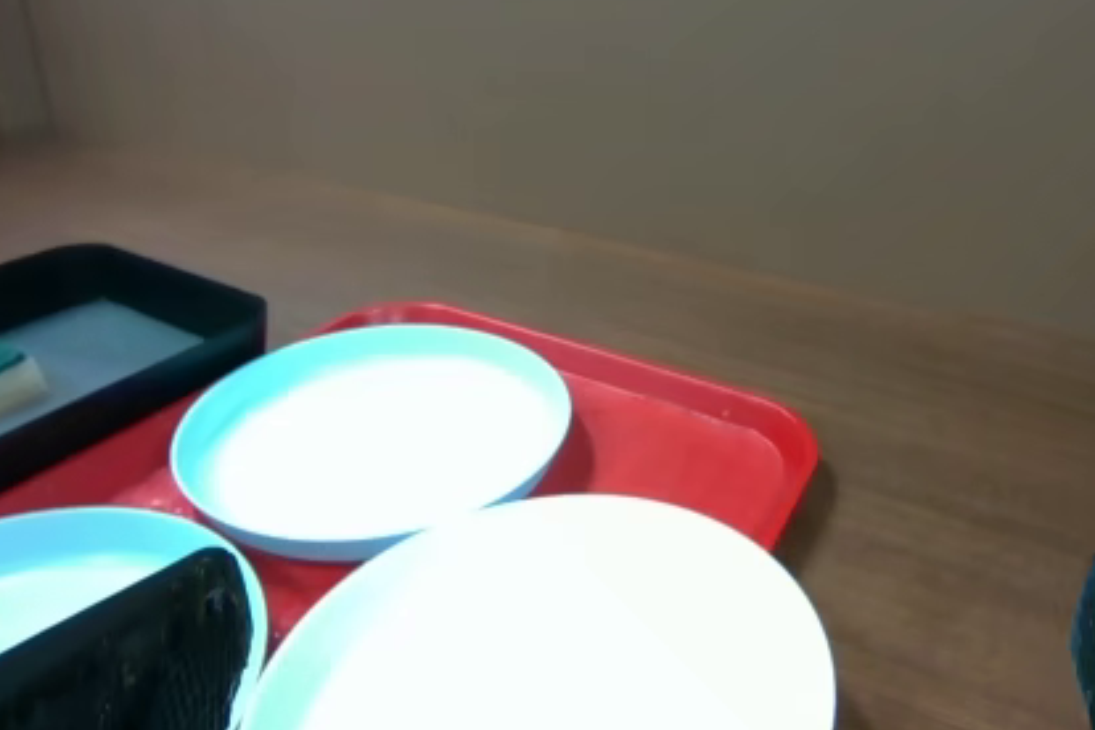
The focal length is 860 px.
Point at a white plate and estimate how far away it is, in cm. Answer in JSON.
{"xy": [577, 625], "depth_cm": 32.2}
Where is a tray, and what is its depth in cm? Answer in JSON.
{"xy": [130, 329], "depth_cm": 51.6}
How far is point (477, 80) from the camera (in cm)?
70.0
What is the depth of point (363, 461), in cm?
41.0
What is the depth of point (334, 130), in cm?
78.4
